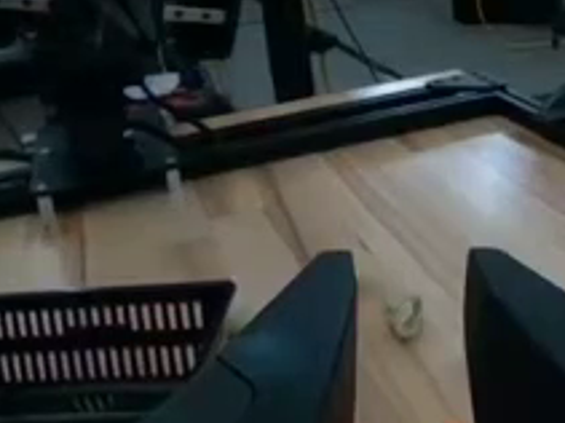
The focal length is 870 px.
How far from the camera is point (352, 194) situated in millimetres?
682

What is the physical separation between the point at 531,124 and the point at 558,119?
0.045 meters

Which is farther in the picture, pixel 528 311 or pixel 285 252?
pixel 285 252

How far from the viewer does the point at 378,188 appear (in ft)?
2.231

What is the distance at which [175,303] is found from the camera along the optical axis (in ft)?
1.473

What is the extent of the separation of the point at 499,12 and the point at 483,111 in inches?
147.37

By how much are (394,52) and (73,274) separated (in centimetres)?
352.6

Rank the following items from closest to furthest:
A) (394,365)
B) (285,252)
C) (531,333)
(531,333), (394,365), (285,252)

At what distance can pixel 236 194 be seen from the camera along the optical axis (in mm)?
719

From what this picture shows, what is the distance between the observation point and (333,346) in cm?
8.1

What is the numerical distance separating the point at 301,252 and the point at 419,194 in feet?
0.396

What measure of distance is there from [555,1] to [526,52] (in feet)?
1.971

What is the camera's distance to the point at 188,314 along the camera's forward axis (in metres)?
0.449

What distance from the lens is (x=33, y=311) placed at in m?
0.466

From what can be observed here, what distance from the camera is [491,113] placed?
81.2 centimetres

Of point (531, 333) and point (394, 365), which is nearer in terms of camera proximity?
point (531, 333)

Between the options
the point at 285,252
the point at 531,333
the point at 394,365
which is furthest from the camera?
the point at 285,252

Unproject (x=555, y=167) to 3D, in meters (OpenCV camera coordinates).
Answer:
(0.213, -0.034, 0.667)

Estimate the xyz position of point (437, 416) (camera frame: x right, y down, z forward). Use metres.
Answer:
(0.072, 0.094, 0.406)

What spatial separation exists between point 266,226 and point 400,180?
12.1 centimetres

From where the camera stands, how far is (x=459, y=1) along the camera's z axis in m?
4.456

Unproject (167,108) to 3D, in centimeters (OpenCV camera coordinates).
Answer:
(-10.6, -9.7, 81.3)
